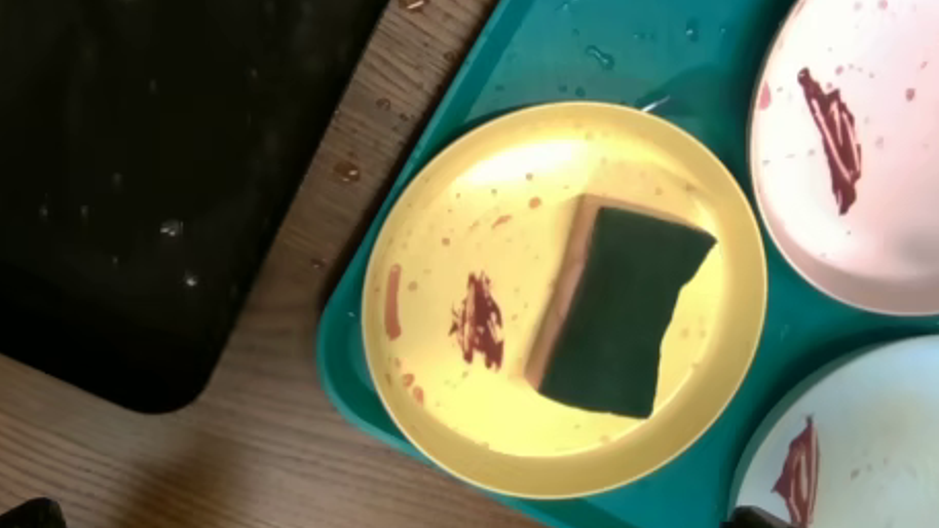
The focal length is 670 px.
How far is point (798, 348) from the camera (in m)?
0.34
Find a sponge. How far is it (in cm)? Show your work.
Location: (633, 257)
Edges: (586, 409), (648, 217)
Size in pixels = sqrt((648 - 586)^2 + (409 - 217)^2) = 202 px
True size ≈ 8.8 cm
Depth = focal length * true size / size in pixels = 670 * 8.8 / 202 = 29.2 cm
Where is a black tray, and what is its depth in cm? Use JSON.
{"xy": [58, 95], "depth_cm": 28.4}
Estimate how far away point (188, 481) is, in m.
0.34
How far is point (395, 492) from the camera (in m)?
0.35
